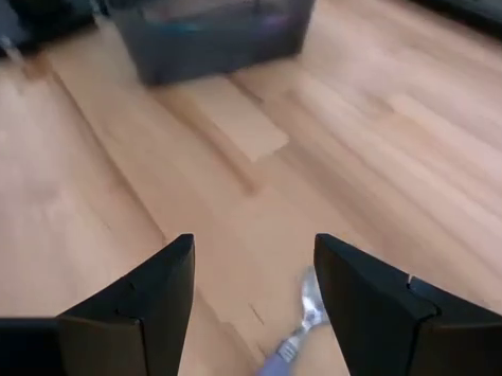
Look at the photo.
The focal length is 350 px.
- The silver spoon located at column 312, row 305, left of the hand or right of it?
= right
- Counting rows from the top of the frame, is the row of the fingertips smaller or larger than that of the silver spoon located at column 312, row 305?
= smaller
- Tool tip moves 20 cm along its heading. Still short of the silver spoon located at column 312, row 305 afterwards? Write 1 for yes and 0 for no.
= 0
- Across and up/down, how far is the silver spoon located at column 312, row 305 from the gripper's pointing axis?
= right: 4.3 cm, down: 9.0 cm
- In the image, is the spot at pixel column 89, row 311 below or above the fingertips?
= below
